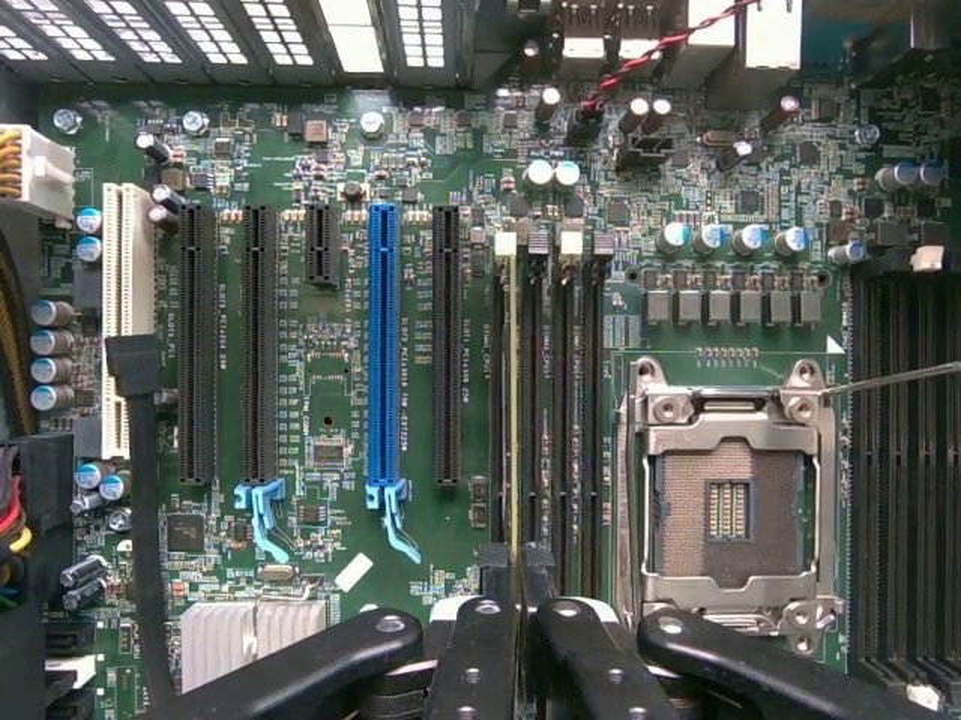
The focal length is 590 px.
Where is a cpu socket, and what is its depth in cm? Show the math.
Location: (729, 468)
Edges: (625, 504), (834, 507)
Size in the image = √((834 − 625)² + (507 − 504)²) = 209 px
Real size ≈ 7.3 cm
Distance from the camera = focal length × real size / size in the image = 590 × 7.3 / 209 = 20.6 cm
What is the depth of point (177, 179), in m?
0.194
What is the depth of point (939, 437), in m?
0.203
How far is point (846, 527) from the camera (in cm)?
20.3
